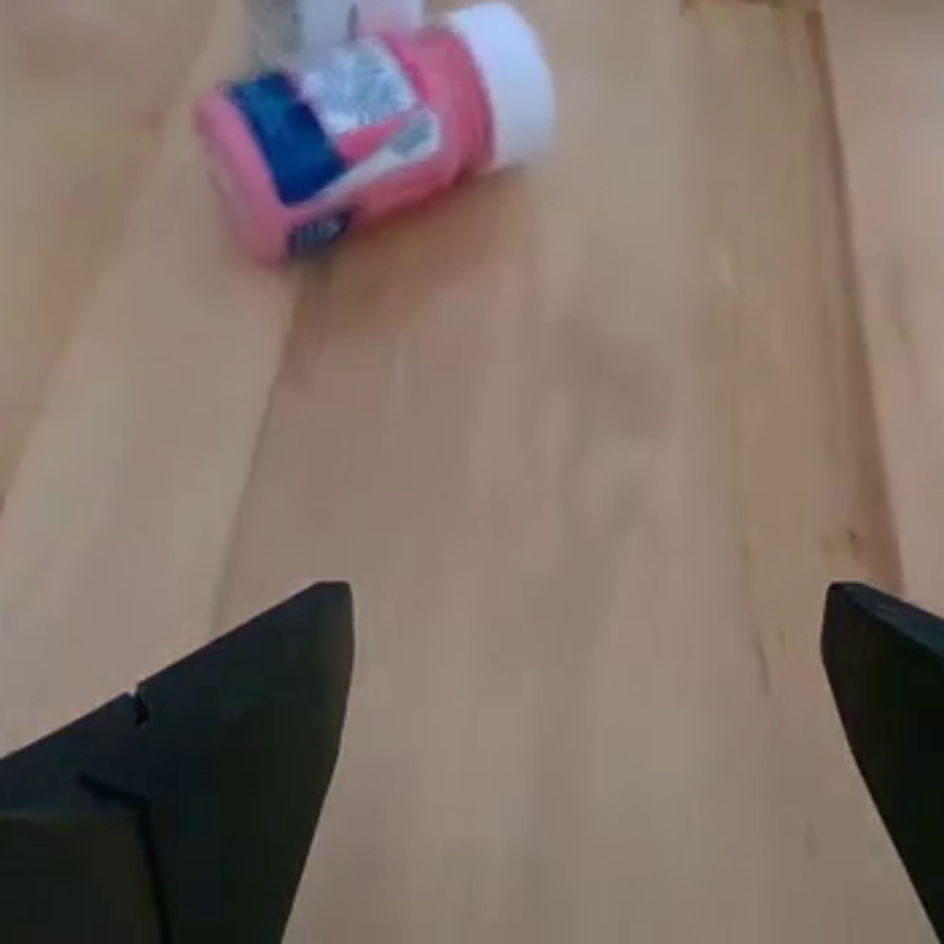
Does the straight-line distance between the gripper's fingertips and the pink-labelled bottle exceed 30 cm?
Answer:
no
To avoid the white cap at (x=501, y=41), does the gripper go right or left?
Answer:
right
